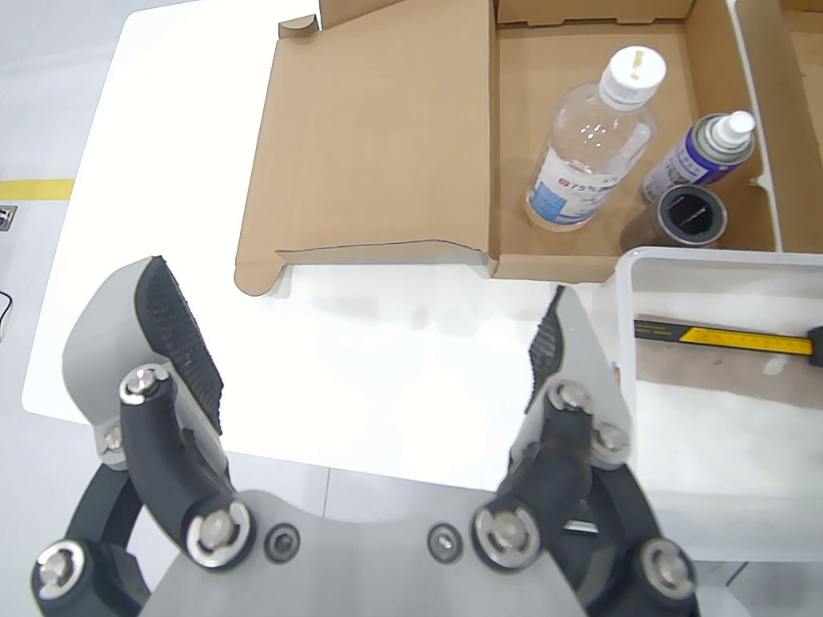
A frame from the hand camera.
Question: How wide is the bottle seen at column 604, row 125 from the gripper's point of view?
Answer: 6.2 centimeters.

